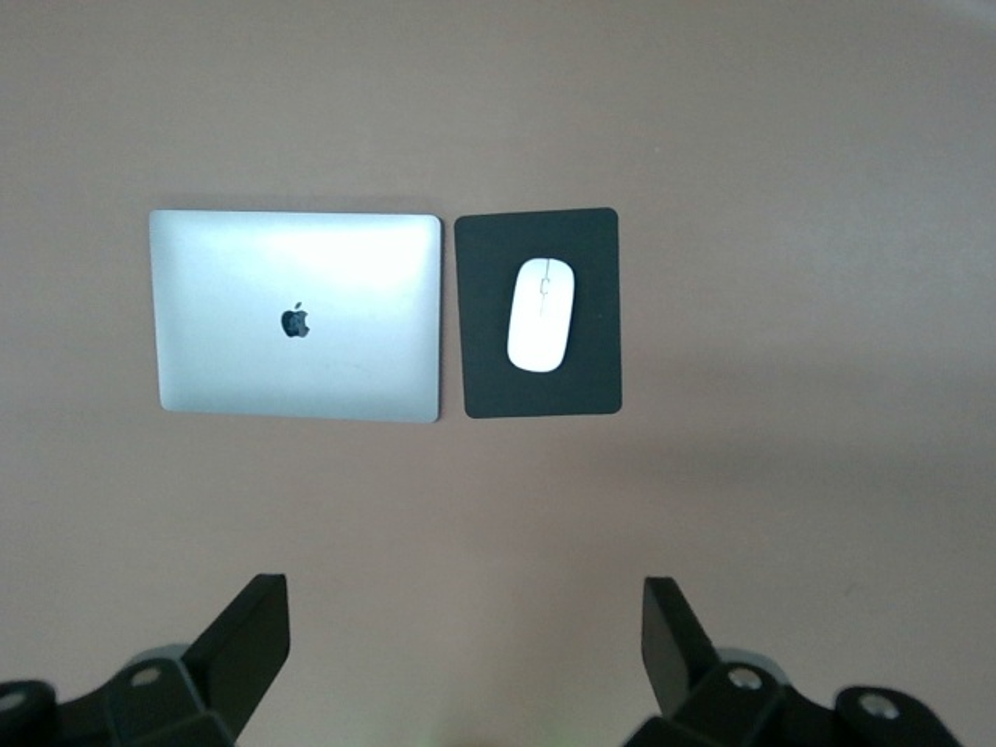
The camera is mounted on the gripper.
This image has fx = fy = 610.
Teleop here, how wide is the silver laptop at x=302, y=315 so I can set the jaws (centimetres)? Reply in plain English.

Measured across, the silver laptop at x=302, y=315 comes to 20.8 cm.

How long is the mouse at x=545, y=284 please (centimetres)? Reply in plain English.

In the real world, the longest dimension of the mouse at x=545, y=284 is about 11.2 cm.

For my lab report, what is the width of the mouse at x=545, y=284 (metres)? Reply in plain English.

To grasp the mouse at x=545, y=284, the gripper must open about 0.061 m.

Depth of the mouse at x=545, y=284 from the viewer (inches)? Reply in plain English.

From the lens, the mouse at x=545, y=284 is about 23.6 in away.

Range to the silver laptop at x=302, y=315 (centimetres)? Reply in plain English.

The depth of the silver laptop at x=302, y=315 is 62.3 cm.

